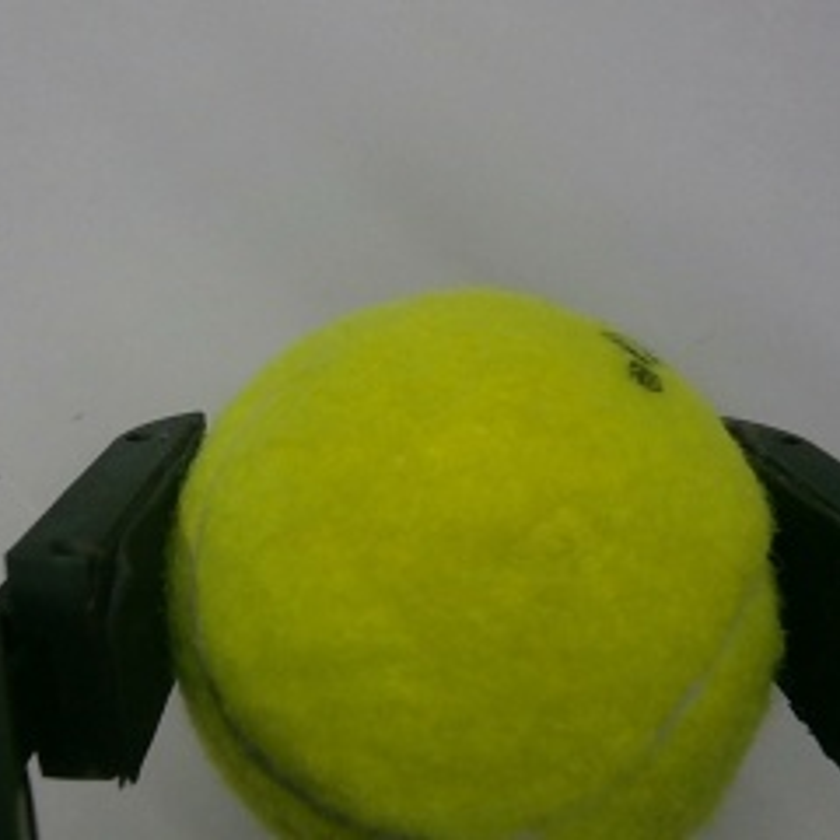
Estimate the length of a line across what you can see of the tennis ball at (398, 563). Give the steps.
Actual size: about 5.9 cm
Endpoints: (173, 563), (764, 563)
Size in the image = 764 - 173 = 591 px
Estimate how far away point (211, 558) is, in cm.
7.2
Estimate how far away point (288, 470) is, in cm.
7.0
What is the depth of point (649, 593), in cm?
6.6
